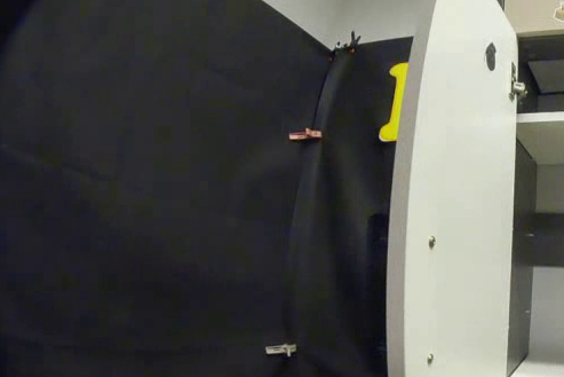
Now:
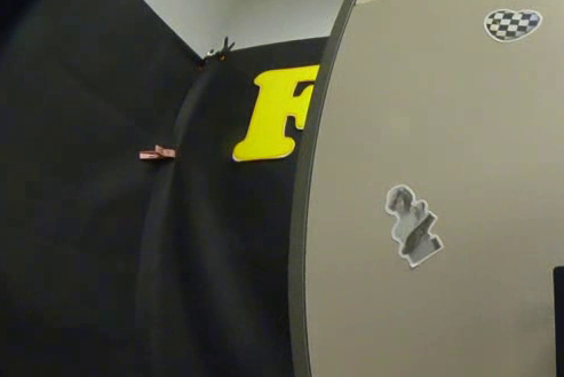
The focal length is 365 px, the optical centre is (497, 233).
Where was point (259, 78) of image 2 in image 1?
[393, 70]
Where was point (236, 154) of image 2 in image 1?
[381, 135]
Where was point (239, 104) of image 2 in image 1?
[377, 92]
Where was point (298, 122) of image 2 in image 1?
hidden
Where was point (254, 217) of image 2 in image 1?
hidden
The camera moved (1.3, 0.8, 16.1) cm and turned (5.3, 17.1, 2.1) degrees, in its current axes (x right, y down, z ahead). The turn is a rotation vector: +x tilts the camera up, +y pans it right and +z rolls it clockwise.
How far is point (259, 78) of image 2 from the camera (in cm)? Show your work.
Same point in image 1: (393, 70)
Lens distortion: too large to triangulate
Depth by eye ≈ 78.5 cm
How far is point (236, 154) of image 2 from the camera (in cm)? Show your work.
Same point in image 1: (381, 135)
Lens distortion: too large to triangulate
Depth by eye ≈ 73.5 cm
